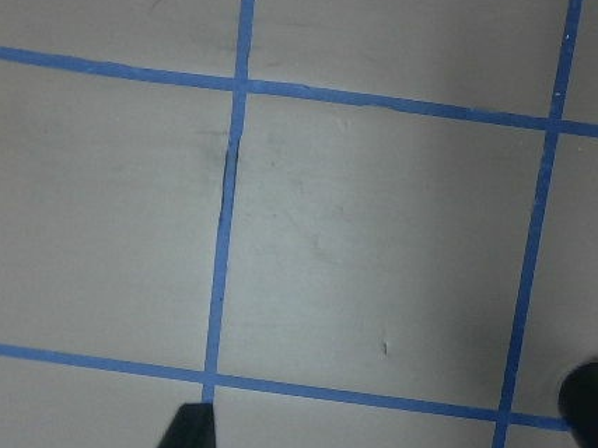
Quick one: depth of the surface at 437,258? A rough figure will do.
The surface at 437,258 is at a depth of 50 cm.
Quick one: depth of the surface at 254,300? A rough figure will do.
The surface at 254,300 is at a depth of 53 cm.
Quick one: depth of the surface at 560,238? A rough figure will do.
The surface at 560,238 is at a depth of 49 cm.
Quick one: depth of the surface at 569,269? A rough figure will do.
The surface at 569,269 is at a depth of 49 cm.
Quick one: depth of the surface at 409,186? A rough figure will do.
The surface at 409,186 is at a depth of 49 cm.
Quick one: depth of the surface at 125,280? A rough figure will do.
The surface at 125,280 is at a depth of 53 cm.
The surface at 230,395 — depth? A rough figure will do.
The estimated depth of the surface at 230,395 from the camera is 54 cm.
